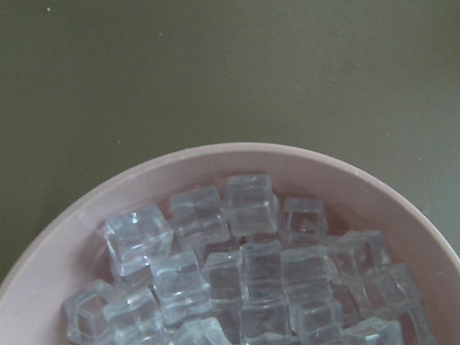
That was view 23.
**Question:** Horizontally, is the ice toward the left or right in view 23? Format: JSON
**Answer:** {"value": "left"}

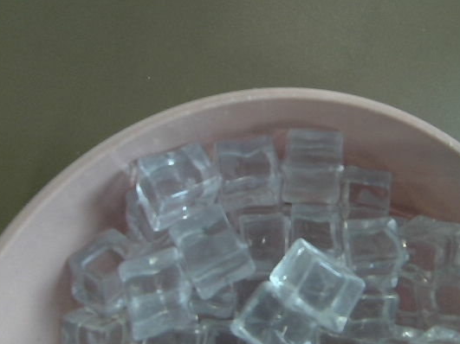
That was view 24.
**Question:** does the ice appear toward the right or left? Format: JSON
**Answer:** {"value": "right"}

